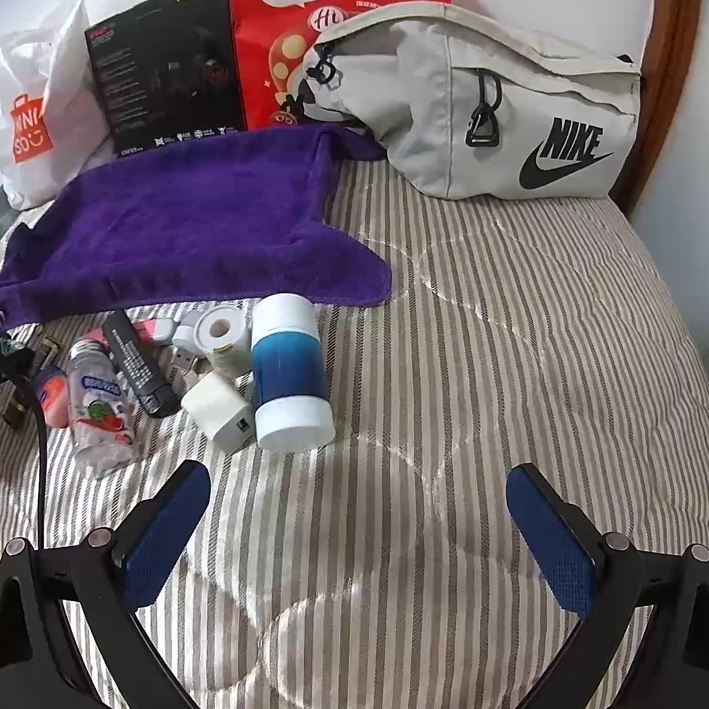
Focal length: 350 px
How far back from the lens is the grey Nike waist bag at (x=472, y=105)? Report lengths in mm. ~203 mm
How far apart are the purple fleece cloth at (x=224, y=216) and the grey Nike waist bag at (x=472, y=105) in real space, point to point? Report lengths in mm. ~221 mm
Say the depth of the white roll at (x=220, y=334). Report lengths in mm. ~179 mm
Estimate depth: the purple fleece cloth at (x=224, y=216). Report lengths in mm. ~263 mm
What is the length of the white roll at (x=220, y=334) at its widest or tallest, whichever is longer? Report lengths in mm. ~40 mm
